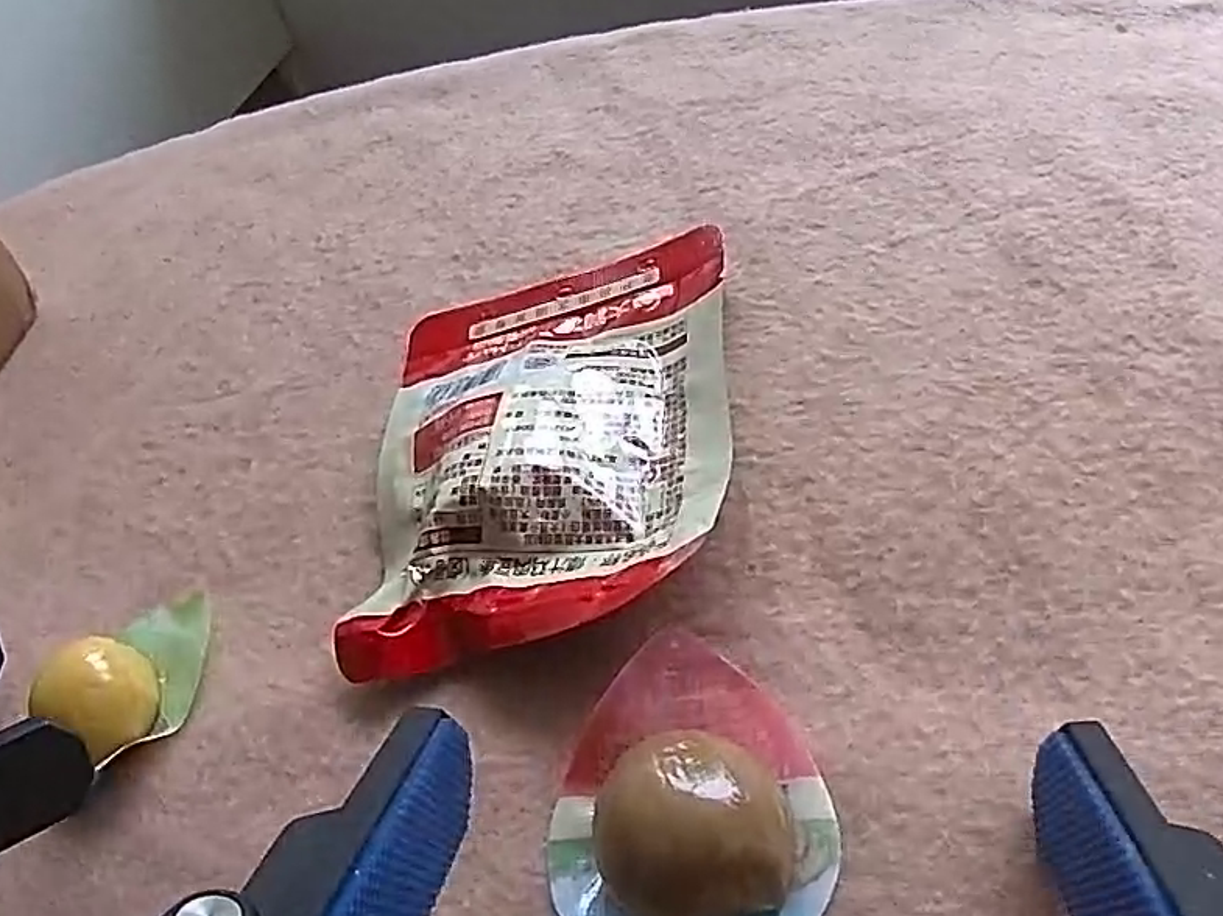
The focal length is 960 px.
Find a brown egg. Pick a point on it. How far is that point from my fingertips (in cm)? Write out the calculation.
Where the fingertips would meet: at (749, 741), depth ~ 12.9 cm
Brown egg: at (698, 842), depth ~ 11.1 cm
Forward = object depth - fingertip depth = 11.1 - 12.9 = -1.8 cm
Right of the fingertips ~ -0.6 cm
Down from the fingertips ~ 0.8 cm
Straight-line distance = sqrt(forward**2 + right**2 + down**2) = sqrt((-1.8)**2 + (-0.6)**2 + 0.8**2) = 2.1 cm
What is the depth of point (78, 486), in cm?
21.6
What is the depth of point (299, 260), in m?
0.251
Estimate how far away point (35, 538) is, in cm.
20.7
